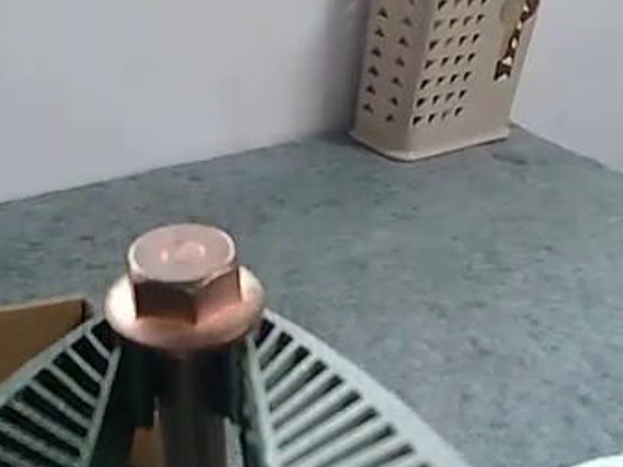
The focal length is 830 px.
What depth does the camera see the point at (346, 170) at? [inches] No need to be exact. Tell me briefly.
Roughly 25 inches.

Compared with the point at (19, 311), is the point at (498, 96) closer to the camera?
no

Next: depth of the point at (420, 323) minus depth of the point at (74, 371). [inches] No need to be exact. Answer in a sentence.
I'd say 15 inches.

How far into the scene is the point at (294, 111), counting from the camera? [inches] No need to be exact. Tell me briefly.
About 25 inches from the camera.

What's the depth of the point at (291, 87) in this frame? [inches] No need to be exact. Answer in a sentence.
Its depth is about 24 inches.

